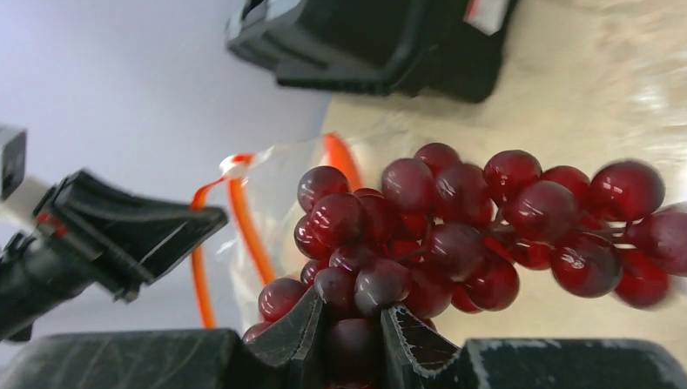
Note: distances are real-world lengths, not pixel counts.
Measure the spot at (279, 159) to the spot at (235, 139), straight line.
about 46.2 cm
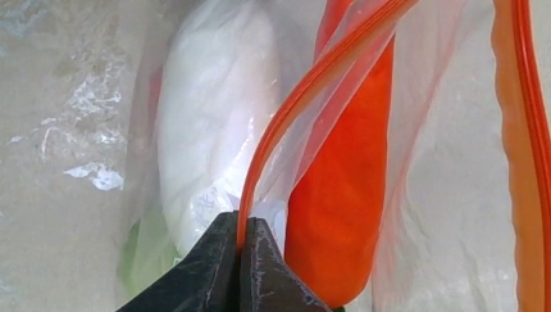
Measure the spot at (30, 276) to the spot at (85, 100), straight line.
about 11.3 cm
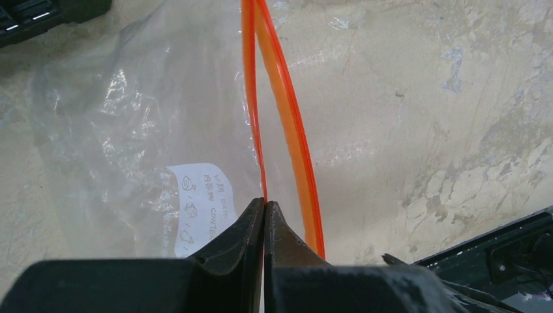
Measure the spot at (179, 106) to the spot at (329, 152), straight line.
about 18.6 cm
